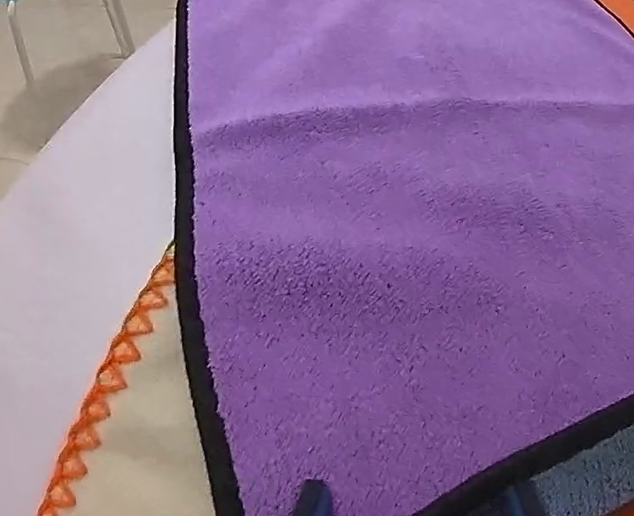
What distance is the purple towel at (x=432, y=198) from the camera at in m?
Looks like 0.187 m.

How far is the surface at (x=509, y=425) from where the picture was taken in m?
Approximately 0.139 m.

At what distance from the camera does the surface at (x=425, y=24) appear in m?
The surface at (x=425, y=24) sits about 0.259 m away.

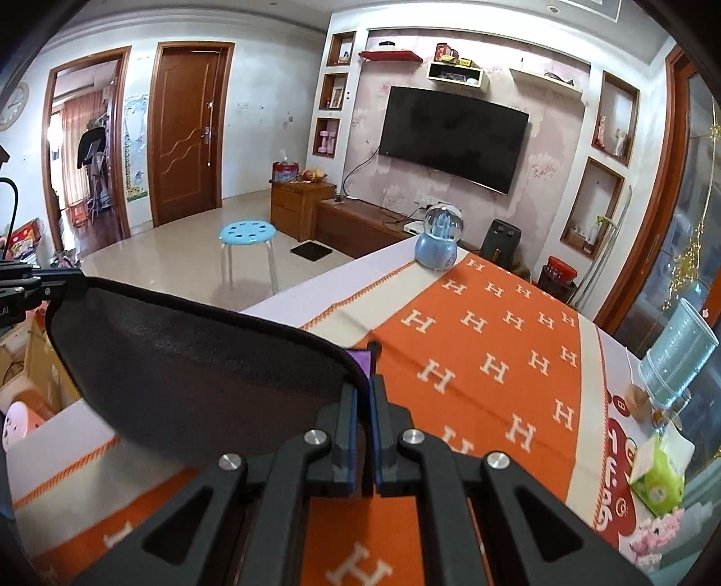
What distance is the round blue plastic stool at (x=248, y=234) from the camera at in m?
Looks like 1.285 m.

How far is the surface at (x=426, y=274) from where the picture was taken in m?
Approximately 0.609 m.

At what distance from the camera does the surface at (x=244, y=270) appear in m?
The surface at (x=244, y=270) sits about 1.880 m away.

